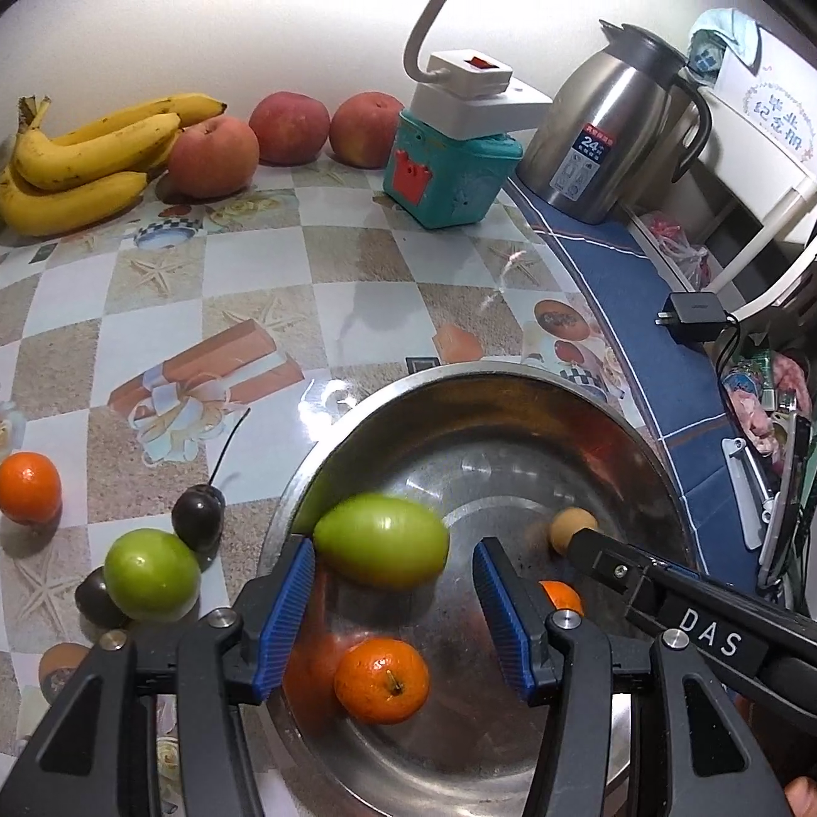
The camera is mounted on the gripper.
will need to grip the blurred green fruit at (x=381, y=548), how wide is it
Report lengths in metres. 0.035 metres.
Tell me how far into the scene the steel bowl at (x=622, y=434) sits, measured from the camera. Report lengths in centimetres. 19.3 centimetres.
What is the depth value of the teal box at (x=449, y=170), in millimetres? 217 millimetres.
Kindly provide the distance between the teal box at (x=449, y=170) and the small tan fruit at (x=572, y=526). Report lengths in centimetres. 24.0 centimetres.
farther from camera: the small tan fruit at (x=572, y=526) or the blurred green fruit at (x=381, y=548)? The small tan fruit.
